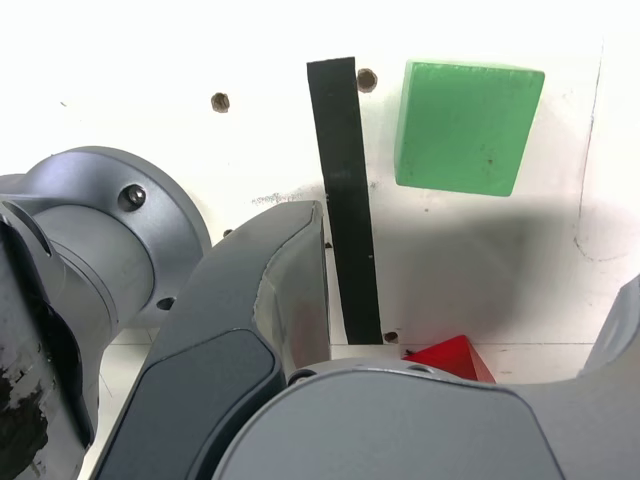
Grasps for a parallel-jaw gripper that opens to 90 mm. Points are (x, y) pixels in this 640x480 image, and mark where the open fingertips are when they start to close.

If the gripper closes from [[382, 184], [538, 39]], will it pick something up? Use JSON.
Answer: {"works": true}

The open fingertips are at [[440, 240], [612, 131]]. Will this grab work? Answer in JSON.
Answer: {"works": false, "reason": "slips"}

